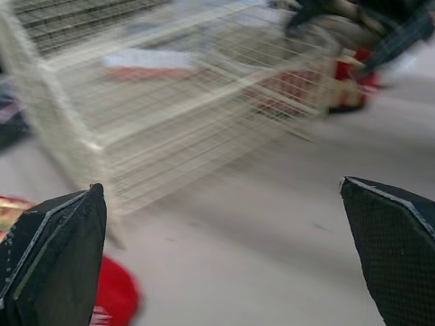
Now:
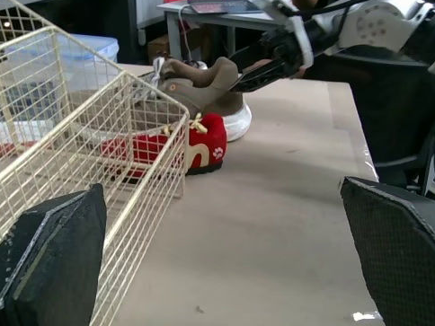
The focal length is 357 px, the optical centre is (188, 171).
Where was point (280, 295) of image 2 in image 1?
hidden
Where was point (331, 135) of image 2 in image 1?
out of view
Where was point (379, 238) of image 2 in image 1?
on the gripper
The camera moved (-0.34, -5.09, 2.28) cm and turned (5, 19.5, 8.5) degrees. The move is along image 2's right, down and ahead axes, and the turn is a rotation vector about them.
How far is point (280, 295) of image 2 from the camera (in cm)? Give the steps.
Match in image 1: hidden, so can't triangulate
Estimated depth ~ 30.8 cm
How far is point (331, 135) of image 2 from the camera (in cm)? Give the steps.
Match in image 1: out of view, so can't triangulate
Estimated depth ~ 55.2 cm
